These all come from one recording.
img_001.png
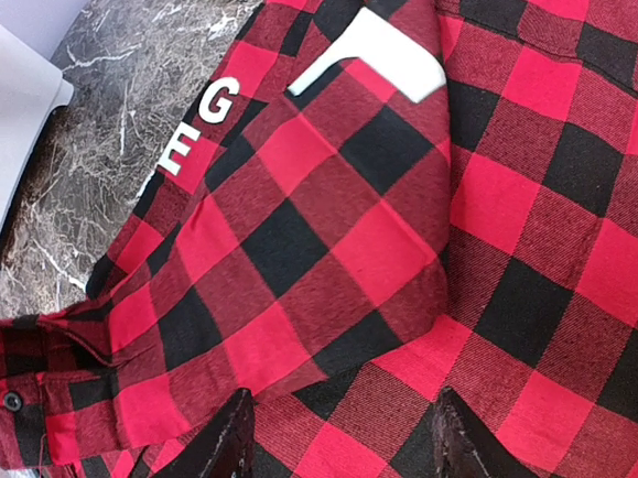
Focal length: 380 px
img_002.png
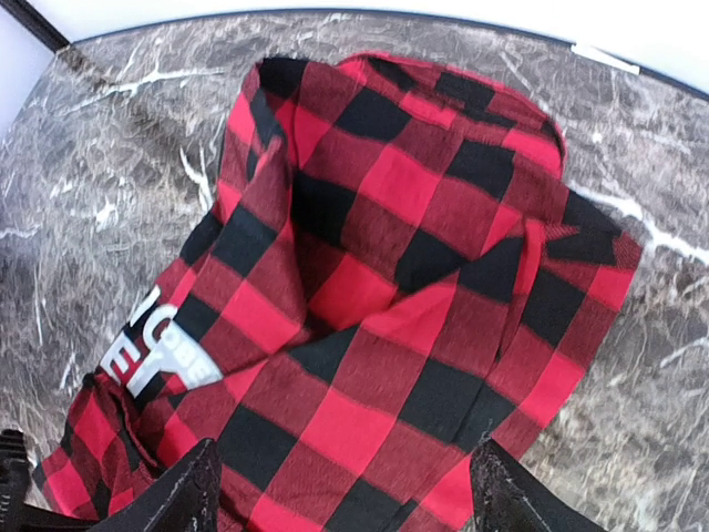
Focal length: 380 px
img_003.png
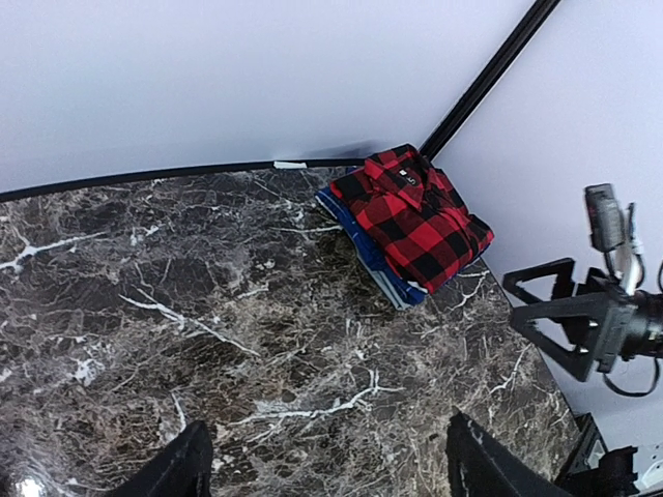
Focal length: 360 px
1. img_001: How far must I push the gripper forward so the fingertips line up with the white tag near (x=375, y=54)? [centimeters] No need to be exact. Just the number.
16
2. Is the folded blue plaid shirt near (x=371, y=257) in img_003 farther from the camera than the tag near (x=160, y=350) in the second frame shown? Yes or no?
yes
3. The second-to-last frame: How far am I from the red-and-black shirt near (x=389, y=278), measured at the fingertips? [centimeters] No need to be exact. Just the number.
13
